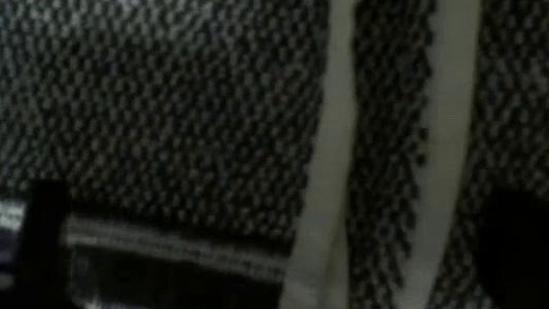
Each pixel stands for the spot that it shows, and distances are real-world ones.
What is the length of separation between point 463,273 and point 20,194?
95 millimetres

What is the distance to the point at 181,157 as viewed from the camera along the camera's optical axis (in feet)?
0.533

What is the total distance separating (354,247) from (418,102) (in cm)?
3.3

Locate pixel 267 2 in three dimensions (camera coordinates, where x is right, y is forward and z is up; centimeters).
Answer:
(-0.2, 15.4, 3.0)

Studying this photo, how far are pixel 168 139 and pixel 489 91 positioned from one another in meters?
0.065

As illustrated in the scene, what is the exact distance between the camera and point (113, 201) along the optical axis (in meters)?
0.165

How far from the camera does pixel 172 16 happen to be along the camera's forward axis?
155 millimetres

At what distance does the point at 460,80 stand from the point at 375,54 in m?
0.017

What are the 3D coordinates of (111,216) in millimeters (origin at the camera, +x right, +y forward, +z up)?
(-36, 165, -14)

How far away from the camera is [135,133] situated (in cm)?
16.2

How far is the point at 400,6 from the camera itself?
15.8 cm

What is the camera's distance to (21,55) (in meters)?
0.159

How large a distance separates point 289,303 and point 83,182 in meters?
0.051

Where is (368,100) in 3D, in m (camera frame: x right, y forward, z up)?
(0.019, 0.161, 0.011)

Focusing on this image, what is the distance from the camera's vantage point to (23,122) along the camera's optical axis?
0.162m

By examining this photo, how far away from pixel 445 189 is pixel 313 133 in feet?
0.093

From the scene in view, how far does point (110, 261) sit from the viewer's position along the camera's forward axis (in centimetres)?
16.7

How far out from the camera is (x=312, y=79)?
0.520 feet
